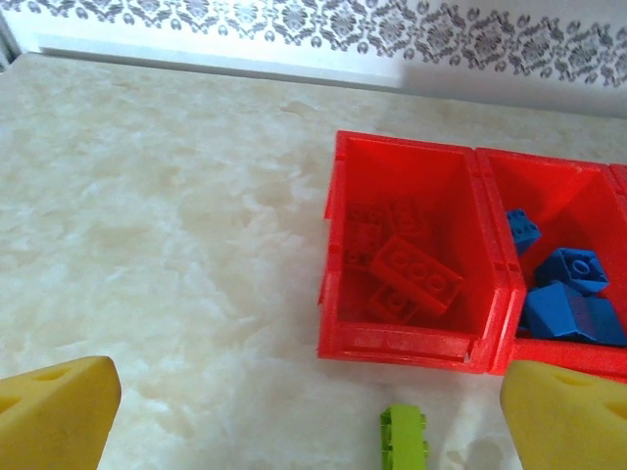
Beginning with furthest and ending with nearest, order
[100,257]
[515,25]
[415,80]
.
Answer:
[415,80], [515,25], [100,257]

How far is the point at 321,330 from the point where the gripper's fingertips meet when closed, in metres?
0.169

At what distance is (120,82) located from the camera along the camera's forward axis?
47.5cm

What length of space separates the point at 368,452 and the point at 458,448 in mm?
64

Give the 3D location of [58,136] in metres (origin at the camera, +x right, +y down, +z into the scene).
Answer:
(-0.268, -0.110, 0.412)

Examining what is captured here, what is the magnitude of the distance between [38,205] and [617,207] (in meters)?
0.505

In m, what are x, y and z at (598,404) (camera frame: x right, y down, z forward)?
(0.052, 0.030, 0.069)

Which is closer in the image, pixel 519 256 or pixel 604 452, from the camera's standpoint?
pixel 604 452

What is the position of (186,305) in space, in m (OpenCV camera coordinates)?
(-0.097, 0.055, 0.310)

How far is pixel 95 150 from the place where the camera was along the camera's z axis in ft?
1.326

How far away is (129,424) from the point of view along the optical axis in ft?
0.841

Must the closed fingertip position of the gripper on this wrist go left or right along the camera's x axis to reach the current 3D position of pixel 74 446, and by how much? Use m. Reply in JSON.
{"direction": "left", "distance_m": 0.048}

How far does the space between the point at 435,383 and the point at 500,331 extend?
66mm

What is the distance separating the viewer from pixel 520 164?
1.080 ft

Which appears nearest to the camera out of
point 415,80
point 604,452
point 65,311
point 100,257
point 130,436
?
point 604,452

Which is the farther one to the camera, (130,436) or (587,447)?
(130,436)

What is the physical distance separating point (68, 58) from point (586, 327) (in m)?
0.671

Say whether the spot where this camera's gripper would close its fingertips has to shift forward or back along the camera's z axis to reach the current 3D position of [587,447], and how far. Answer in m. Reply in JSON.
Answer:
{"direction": "back", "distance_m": 0.026}

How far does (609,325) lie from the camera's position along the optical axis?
290 mm

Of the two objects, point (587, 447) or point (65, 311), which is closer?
point (587, 447)

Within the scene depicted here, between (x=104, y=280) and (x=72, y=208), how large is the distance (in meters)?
0.091

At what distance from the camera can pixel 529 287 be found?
1.118 feet

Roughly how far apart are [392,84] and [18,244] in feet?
1.526

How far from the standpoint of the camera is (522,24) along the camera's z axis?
451mm

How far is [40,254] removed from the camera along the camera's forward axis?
32.7cm

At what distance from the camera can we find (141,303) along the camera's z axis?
0.308 metres

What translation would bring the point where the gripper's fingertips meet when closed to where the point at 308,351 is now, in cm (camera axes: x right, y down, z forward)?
(0.0, 5.3, 20.3)
